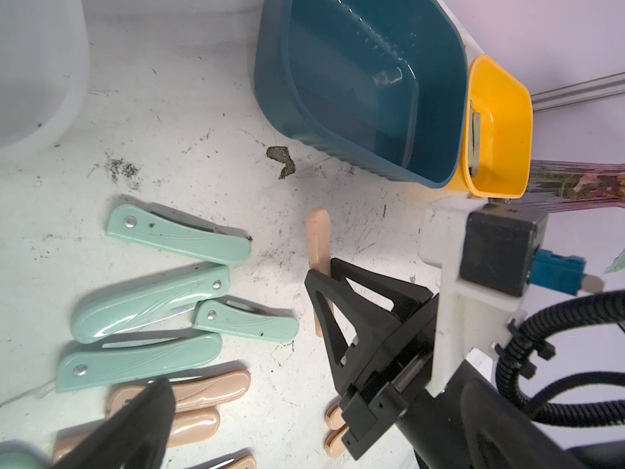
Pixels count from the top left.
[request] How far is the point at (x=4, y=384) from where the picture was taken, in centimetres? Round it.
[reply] 16 centimetres
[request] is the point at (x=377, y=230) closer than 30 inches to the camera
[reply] Yes
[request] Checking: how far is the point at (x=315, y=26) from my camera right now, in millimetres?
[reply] 266 millimetres
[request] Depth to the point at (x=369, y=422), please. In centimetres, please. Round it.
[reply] 15 centimetres
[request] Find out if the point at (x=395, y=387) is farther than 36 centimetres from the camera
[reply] No
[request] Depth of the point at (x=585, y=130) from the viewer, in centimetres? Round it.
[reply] 58 centimetres
